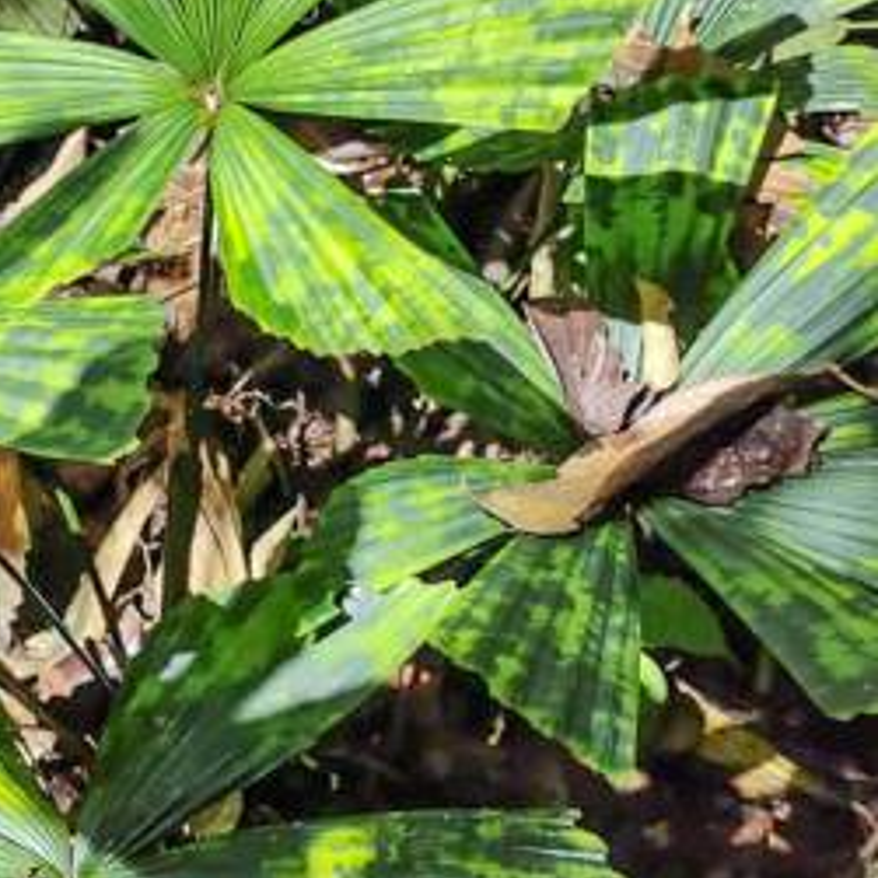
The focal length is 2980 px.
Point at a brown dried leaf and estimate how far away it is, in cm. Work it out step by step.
Pixel: (624, 456)
Edge pixels: (508, 522), (778, 379)
Apparent span = √((778 - 508)² + (522 - 379)²) = 306 px
Actual span ≈ 12.5 cm
Depth = focal length × actual span / apparent span = 2980 × 12.5 / 306 = 121.7 cm
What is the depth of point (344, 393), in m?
1.65
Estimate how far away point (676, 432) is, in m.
1.23
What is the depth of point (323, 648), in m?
1.21
